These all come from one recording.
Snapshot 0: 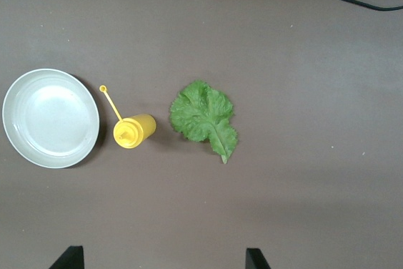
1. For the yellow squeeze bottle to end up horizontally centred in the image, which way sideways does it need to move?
right
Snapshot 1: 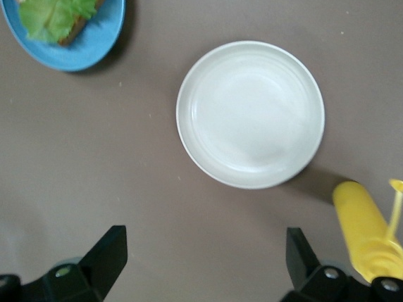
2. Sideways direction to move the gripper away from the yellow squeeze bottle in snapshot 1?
left
